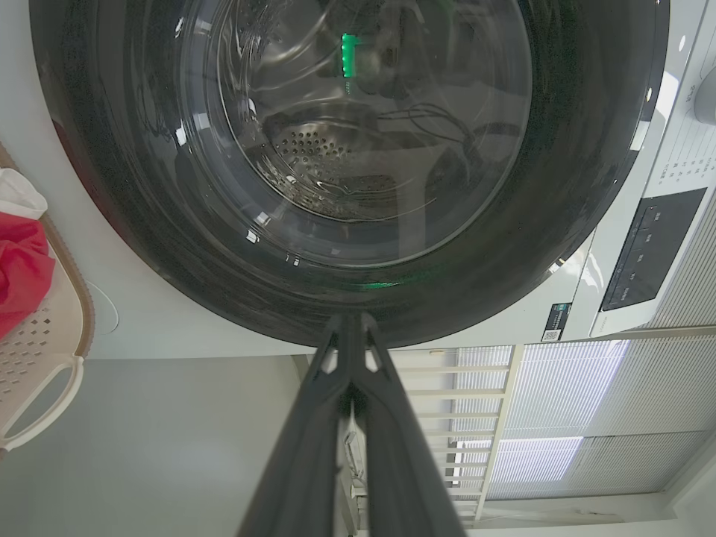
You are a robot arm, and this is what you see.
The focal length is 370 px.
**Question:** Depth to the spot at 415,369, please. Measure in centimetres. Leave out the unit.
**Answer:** 190.4

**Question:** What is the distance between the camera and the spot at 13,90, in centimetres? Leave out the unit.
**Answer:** 33.4

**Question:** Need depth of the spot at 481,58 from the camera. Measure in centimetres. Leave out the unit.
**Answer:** 31.4

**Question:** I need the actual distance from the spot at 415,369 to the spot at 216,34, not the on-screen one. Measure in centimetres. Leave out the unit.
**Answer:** 179.8

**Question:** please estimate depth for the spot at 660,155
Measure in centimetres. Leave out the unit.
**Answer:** 34.6

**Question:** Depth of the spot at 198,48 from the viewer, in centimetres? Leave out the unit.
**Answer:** 33.2

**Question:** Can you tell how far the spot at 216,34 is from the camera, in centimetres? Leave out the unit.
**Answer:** 33.1

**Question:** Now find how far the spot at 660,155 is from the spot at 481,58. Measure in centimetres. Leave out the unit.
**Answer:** 20.6

